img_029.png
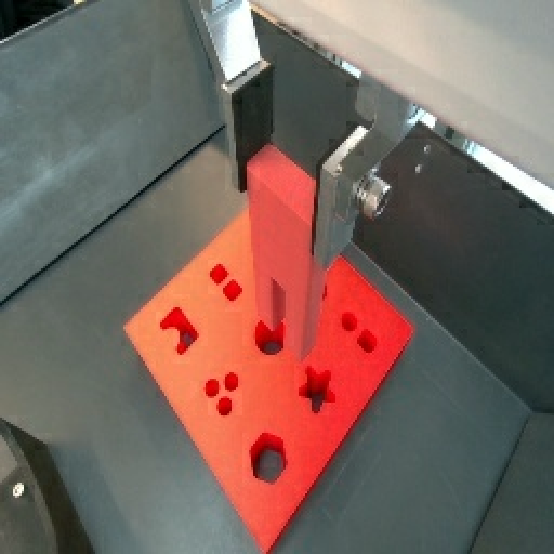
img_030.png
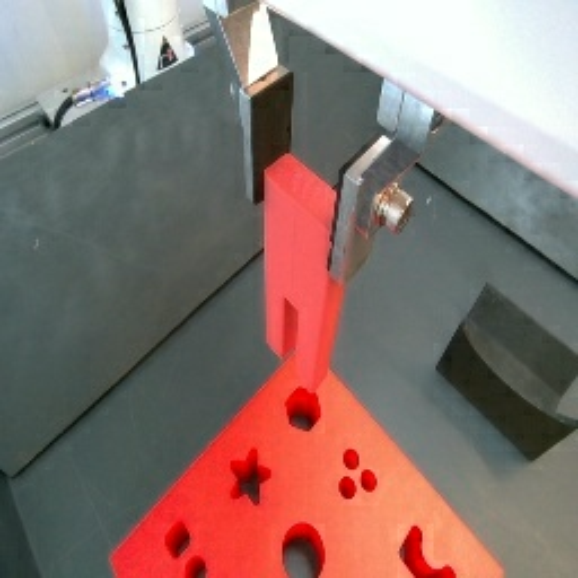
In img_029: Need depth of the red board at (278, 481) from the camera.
The camera sees the red board at (278, 481) at a depth of 30.4 cm.
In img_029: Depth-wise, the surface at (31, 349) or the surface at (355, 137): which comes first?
Depth-wise, of the surface at (31, 349) and the surface at (355, 137), the nearer is the surface at (355, 137).
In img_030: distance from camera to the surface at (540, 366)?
Along the camera's viewing axis, the surface at (540, 366) is 41.0 cm out.
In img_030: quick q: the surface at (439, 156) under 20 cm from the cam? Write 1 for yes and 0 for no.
0
